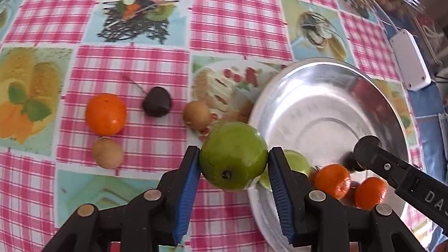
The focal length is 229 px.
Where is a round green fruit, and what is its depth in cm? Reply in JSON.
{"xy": [233, 167], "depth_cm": 10.2}
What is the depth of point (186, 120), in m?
0.189
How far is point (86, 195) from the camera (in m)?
0.149
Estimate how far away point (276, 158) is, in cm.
10.5
